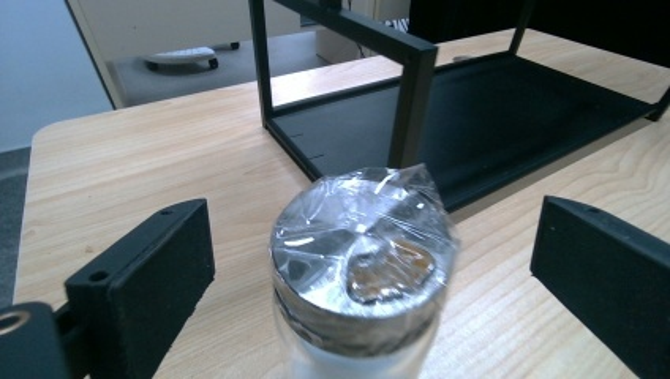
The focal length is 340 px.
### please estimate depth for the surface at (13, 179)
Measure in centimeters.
approx. 128.7cm

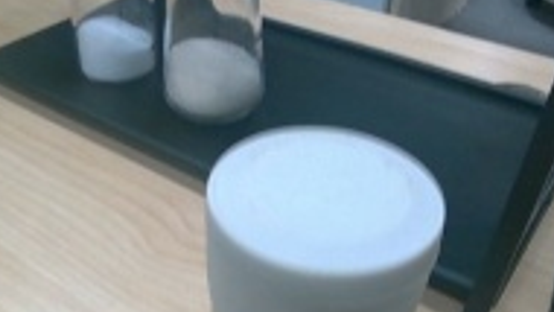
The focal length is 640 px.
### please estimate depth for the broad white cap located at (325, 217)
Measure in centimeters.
approx. 16.4cm

